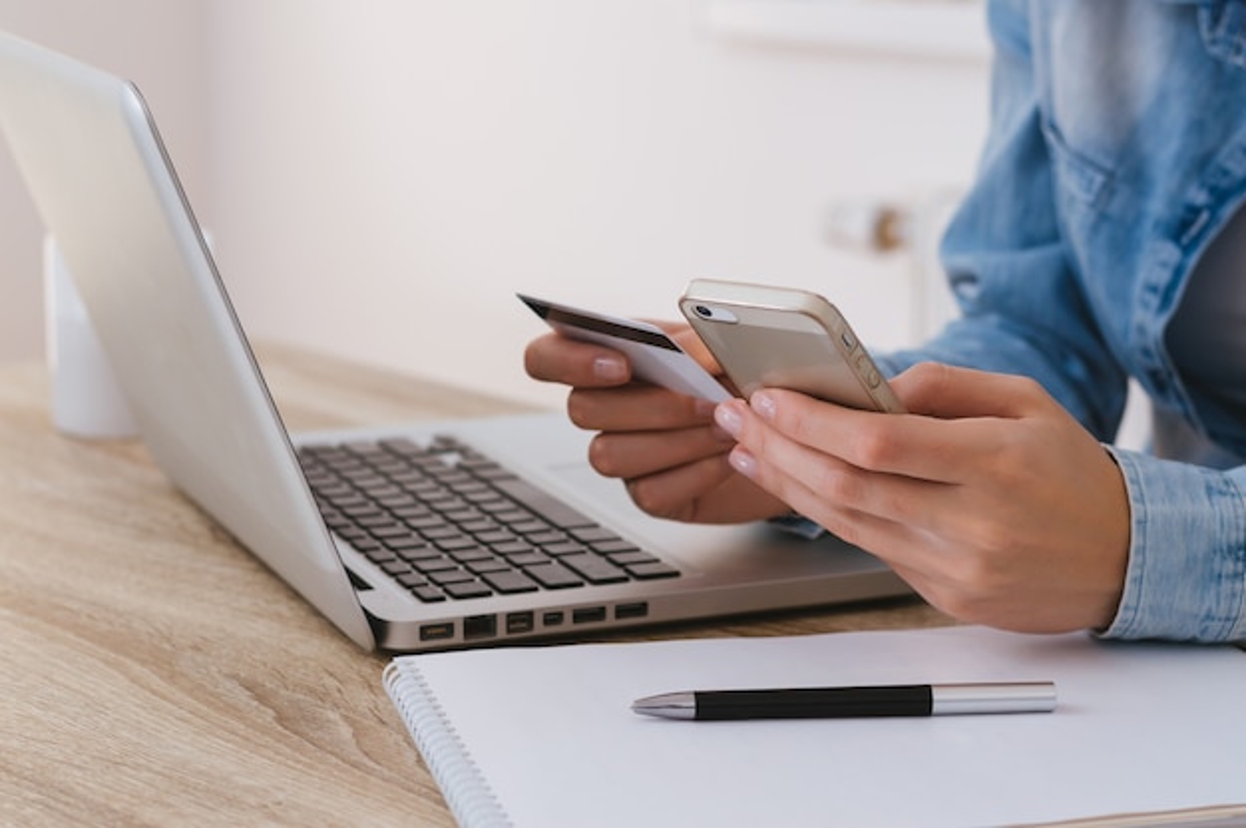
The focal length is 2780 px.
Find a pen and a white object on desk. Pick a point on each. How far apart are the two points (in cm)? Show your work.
Pen: pixel (854, 701), depth ~ 93.2 cm
White object on desk: pixel (78, 361), depth ~ 134.9 cm
Difference in the image plane ~ 36.3 cm
Depth difference = 134.9 - 93.2 = 41.7 cm
Straight-line distance = sqrt(difference in the image plane**2 + depth difference**2) = sqrt(36.3**2 + 41.7**2) = 55.3 cm
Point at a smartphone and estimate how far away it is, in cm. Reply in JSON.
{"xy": [785, 343], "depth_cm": 93.8}
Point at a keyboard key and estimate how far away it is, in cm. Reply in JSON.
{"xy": [544, 504], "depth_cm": 115.3}
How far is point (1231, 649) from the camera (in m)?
1.019
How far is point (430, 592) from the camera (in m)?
1.030
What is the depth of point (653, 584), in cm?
105.1
